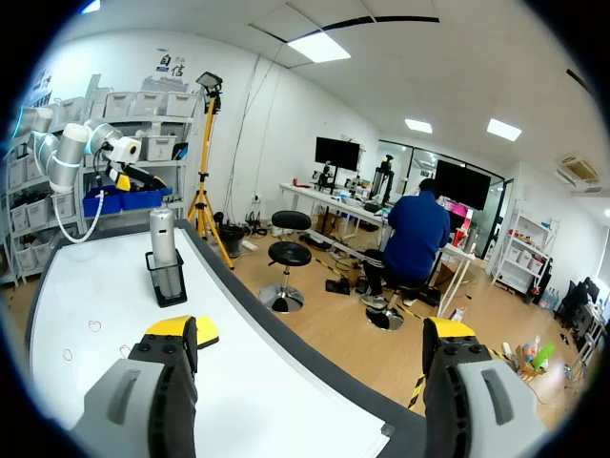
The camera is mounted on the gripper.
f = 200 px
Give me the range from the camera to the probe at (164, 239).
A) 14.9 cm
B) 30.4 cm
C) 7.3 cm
B) 30.4 cm
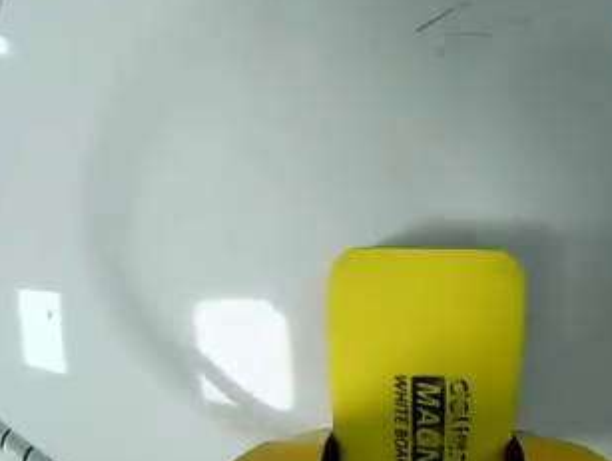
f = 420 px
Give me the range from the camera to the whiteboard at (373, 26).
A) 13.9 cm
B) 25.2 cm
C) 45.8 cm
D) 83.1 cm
A) 13.9 cm
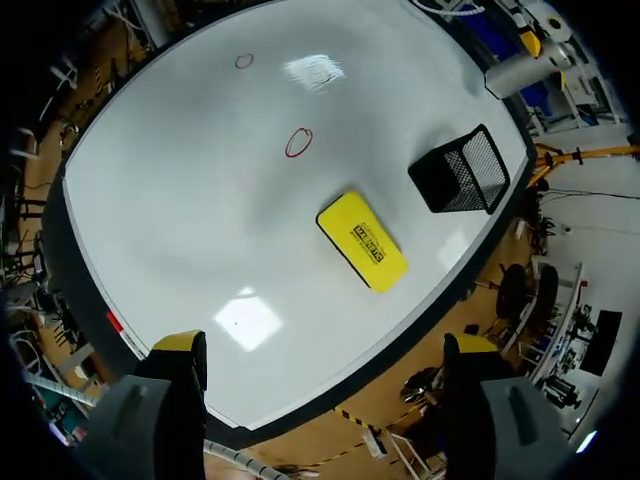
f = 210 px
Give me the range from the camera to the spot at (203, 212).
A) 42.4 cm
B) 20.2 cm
B) 20.2 cm
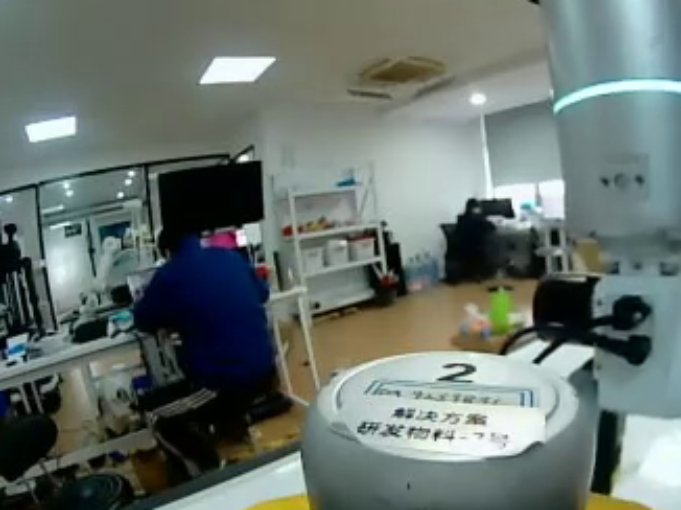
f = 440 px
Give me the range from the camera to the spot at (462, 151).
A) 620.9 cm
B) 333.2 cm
A) 620.9 cm
